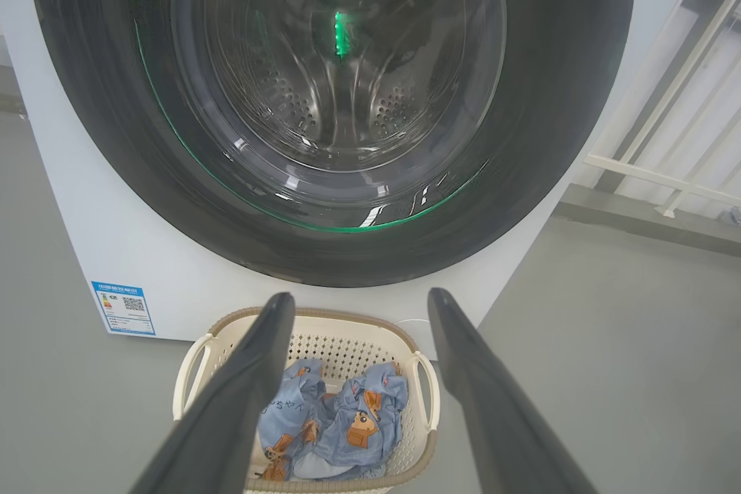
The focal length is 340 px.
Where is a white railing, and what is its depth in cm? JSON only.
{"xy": [686, 185], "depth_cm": 126.2}
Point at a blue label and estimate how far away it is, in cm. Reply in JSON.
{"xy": [124, 307], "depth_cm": 47.7}
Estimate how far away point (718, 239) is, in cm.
125.1
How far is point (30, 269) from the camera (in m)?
0.587
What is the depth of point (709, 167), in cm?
122.8
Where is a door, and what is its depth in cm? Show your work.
Position in the image: (542, 165)
Endpoints: (95, 144), (584, 144)
Apparent span = 584 - 95 = 489 px
Real span: about 46.1 cm
Depth = focal length * real span / apparent span = 340 * 46.1 / 489 = 32.1 cm
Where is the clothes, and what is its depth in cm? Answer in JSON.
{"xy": [343, 426], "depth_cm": 44.7}
